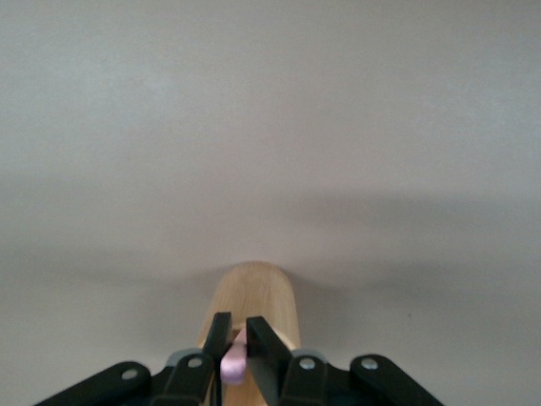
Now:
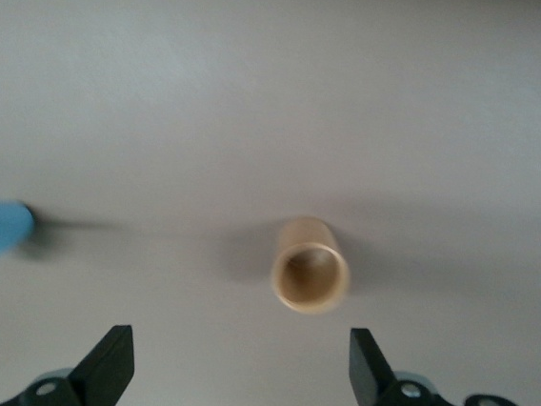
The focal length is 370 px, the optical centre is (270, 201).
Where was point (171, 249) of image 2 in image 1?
[76, 321]
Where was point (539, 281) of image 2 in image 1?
out of view
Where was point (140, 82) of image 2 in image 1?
[8, 92]
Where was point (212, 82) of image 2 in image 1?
[111, 87]
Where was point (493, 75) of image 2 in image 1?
[505, 58]
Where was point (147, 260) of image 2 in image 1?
[43, 338]
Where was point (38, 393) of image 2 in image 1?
on the gripper
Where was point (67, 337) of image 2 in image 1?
out of view
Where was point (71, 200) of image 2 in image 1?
out of view
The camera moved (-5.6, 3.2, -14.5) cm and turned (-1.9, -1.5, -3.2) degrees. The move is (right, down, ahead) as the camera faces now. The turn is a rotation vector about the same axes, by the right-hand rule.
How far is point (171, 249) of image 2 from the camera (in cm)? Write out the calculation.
Match in image 1: (76, 321)
Lens distortion: small
Corrected for the turn = (76, 321) rotated by (1.9, 1.5, 3.2) degrees = (84, 296)
Disparity in x = 84 - 171 = -87 px
Pixels from centre = 84 - 270 = -186 px
Depth = (focal length · move right - pixels from centre · move ahead) / disparity = (370 · (-5.6) - (-186) · (-14.5)) / (-87) = (-2072 - 2697) / (-87) = -4769 / (-87) = 54.8 cm
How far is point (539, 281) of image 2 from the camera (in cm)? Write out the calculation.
Match in image 1: out of view, so can't triangulate
Estimated depth ≈ 52.5 cm
